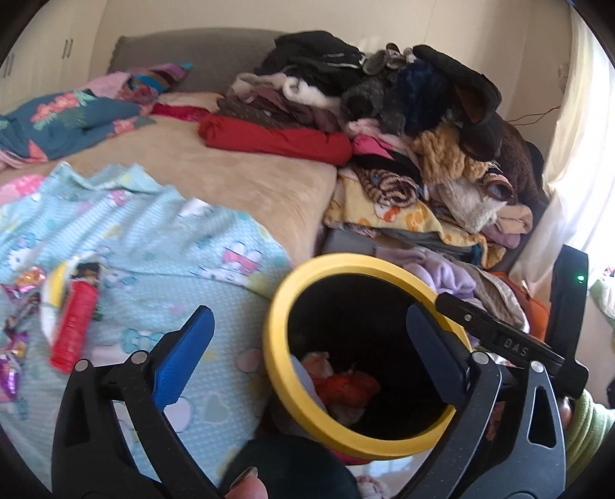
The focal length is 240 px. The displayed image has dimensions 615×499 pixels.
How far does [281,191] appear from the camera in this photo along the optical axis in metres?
0.508

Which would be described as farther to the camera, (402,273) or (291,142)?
(291,142)

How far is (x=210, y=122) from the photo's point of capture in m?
0.668

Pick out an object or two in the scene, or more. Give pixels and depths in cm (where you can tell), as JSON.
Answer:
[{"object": "red folded garment", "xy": [277, 139], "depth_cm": 69.9}, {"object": "red tube", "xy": [73, 326]}, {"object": "yellow-white wrapper", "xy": [53, 295]}, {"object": "red plastic bag", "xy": [346, 386], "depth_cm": 34.0}, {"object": "light blue cartoon blanket", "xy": [161, 245], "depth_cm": 26.8}]

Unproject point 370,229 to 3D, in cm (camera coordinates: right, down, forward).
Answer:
(23.0, -5.5, 84.3)

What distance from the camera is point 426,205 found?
802mm

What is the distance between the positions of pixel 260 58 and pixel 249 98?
0.700 m

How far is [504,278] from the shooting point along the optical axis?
69.4 cm

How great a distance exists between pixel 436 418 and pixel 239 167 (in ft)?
2.103

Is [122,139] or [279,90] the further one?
[279,90]

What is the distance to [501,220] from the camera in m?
0.653

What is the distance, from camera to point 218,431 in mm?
146

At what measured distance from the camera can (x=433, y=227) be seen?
76.2cm

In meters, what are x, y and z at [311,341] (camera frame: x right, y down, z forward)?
(0.008, 0.172, 0.393)

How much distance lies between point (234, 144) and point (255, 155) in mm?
78

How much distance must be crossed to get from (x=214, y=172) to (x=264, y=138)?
244mm

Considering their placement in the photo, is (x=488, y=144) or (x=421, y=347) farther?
(x=488, y=144)

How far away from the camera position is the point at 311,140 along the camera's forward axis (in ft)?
2.415
